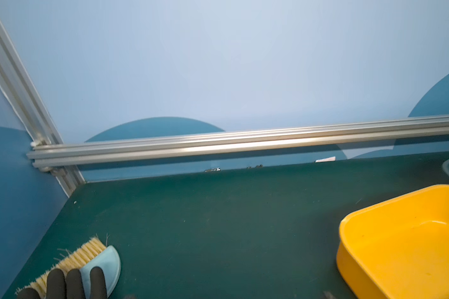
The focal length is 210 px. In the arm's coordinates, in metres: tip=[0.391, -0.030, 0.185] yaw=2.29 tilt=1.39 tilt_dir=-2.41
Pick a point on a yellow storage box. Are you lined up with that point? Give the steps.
Yellow storage box: pixel (437, 252)
Where the gripper would land if it went straight down: below the image
Error right in the image ≈ 0.284 m
Error up in the image ≈ 0.126 m
Image right, in the arm's axes = (cos(yaw), sin(yaw)) = (cos(2.29), sin(2.29)) = (-0.659, 0.752)
Image up, in the arm's axes = (-sin(yaw), cos(yaw)) = (-0.752, -0.659)
Move = error right · image right + error up · image up = 0.284 · (-0.659, 0.752) + 0.126 · (-0.752, -0.659) = (-0.282, 0.131) m
Target = tip + move = (0.391, -0.030) + (-0.282, 0.131) = (0.109, 0.101) m
Length of the move = √((-0.282)² + 0.131²) = 0.311 m
Lined up (within 0.02 m)? 0.311 ≥ 0.02, so no
